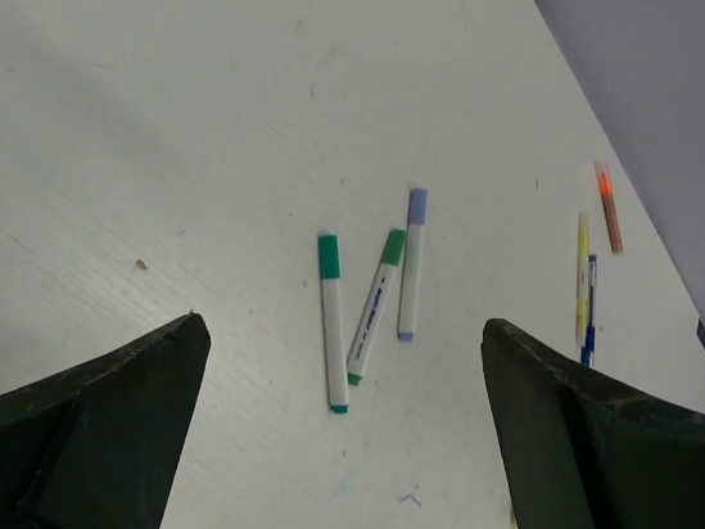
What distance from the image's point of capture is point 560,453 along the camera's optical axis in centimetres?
9.0

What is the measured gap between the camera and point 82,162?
26.2 centimetres

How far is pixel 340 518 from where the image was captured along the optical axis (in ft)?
1.136

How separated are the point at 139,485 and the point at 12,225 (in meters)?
0.190

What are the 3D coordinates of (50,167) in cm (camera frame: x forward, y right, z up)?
(25.3, -15.1, 4.9)

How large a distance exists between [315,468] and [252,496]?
47 mm

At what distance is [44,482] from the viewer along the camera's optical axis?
0.076 m

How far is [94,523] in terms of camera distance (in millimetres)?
89

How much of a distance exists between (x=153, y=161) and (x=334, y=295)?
14.2cm

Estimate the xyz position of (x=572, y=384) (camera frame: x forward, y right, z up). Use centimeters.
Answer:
(9.1, 4.0, -2.2)

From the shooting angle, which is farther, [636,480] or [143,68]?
[143,68]

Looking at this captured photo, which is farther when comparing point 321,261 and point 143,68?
point 321,261

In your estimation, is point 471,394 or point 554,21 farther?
point 554,21

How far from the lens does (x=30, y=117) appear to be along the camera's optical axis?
24.9cm

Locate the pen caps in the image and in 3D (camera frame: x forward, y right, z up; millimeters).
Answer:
(329,254), at (347, -16, 7)

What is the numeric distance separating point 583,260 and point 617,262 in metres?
0.092

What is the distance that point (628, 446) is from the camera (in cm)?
6.7

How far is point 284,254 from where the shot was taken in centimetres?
33.3
